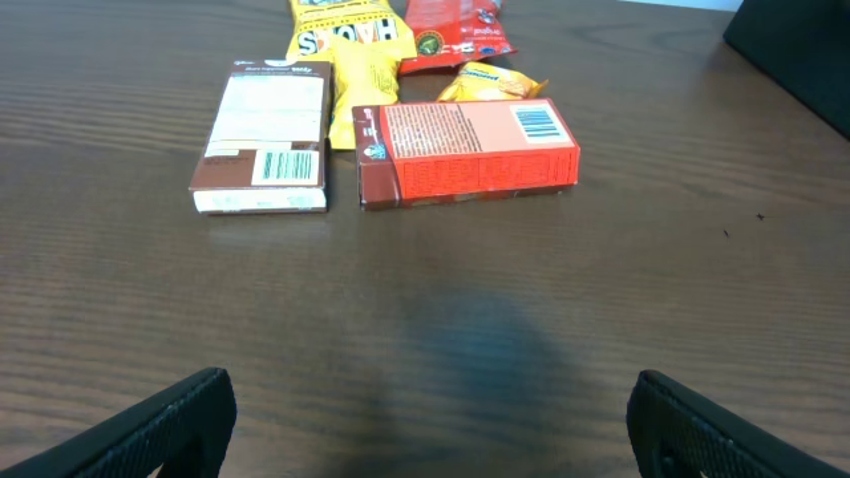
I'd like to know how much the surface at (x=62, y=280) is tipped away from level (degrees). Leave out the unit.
0

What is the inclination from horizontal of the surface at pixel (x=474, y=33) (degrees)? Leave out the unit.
13

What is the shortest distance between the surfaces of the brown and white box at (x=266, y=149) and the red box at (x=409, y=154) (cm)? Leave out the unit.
2

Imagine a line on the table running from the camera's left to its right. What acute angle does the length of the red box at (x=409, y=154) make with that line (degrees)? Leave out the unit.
11

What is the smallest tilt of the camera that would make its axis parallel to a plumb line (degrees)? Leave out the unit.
39

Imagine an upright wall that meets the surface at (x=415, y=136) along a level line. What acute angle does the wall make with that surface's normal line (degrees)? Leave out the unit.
2

